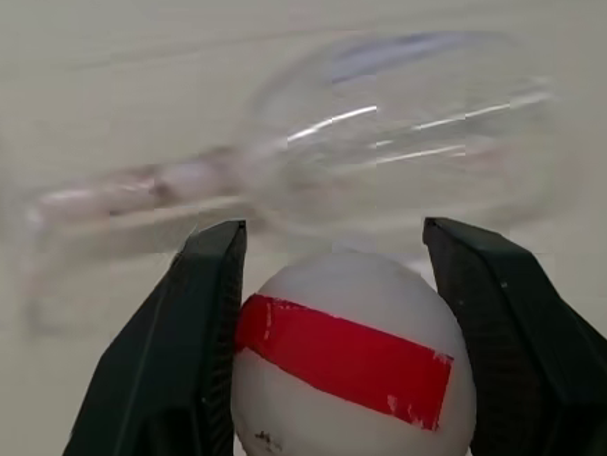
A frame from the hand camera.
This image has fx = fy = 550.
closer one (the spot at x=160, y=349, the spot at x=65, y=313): the spot at x=160, y=349
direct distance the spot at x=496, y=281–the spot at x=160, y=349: 4.3 cm
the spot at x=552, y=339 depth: 6.5 cm
